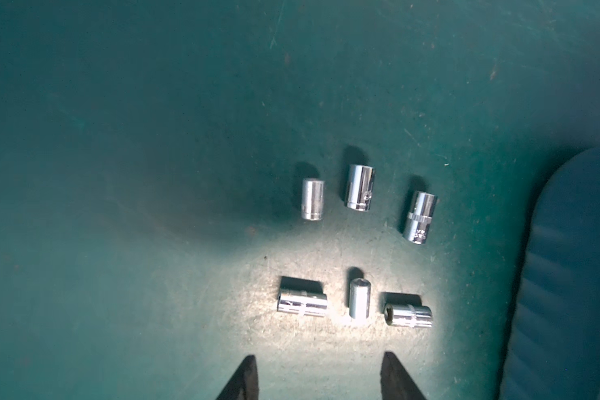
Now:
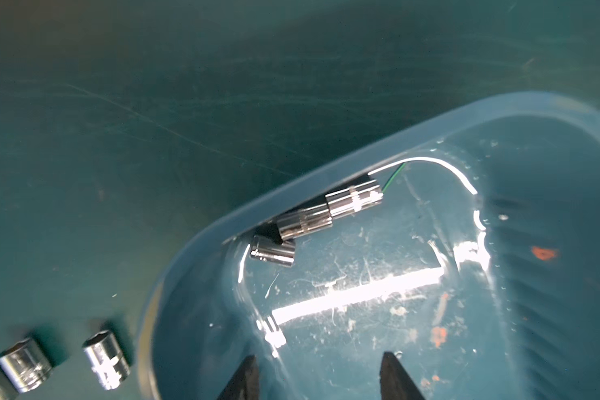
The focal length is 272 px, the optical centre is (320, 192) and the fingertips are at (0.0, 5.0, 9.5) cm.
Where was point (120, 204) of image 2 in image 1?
[498, 91]
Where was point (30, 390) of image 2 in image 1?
[356, 210]
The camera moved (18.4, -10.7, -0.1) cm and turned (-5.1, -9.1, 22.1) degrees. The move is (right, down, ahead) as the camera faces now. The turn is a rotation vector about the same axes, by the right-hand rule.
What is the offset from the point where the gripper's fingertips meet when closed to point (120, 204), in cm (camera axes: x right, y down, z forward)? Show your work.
Same point in image 1: (498, 91)
Lens distortion: small
With the camera's turn undone = (498, 91) rotated by (5.1, 9.1, -22.1) degrees = (510, -32)
Parallax in x = 510 - 120 = 390 px
Pixels from centre = 510 - 320 = 190 px
Depth = (focal length * move right - pixels from centre * move ahead) / parallax = (272 * 18.4 - 190 * (-0.1)) / 390 = (5004.8 - (-19)) / 390 = 5023.8 / 390 = 12.9 cm
Right of the camera = (x - centre x) * depth / focal length = (120 - 320) * 12.9 / 272 = -9.5 cm
Down from the camera = (y - centre y) * depth / focal length = (204 - 192) * 12.9 / 272 = 0.6 cm
From the fingertips = (right, down, depth) - fingertips = (-9.5, 0.6, 12.9) - (0.0, 5.0, 9.5) = (-9.5, -4.4, 3.4) cm
Is that point where the fingertips would close? no
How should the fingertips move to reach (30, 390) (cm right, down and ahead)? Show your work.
Same point in image 1: (356, 210)
Lens distortion: small
With the camera's turn undone = (356, 210) rotated by (5.1, 9.1, -22.1) degrees = (400, 163)
Parallax in x = 400 - 30 = 370 px
Pixels from centre = 400 - 320 = 80 px
Depth = (focal length * move right - pixels from centre * move ahead) / parallax = (272 * 18.4 - 80 * (-0.1)) / 370 = (5004.8 - (-8)) / 370 = 5012.8 / 370 = 13.5 cm
Right of the camera: about -14.6 cm
Down from the camera: about 9.2 cm
From the fingertips = (right, down, depth) - fingertips = (-14.6, 9.2, 13.5) - (0.0, 5.0, 9.5) = (-14.6, 4.2, 4.0) cm
Is that point where the fingertips would close? no
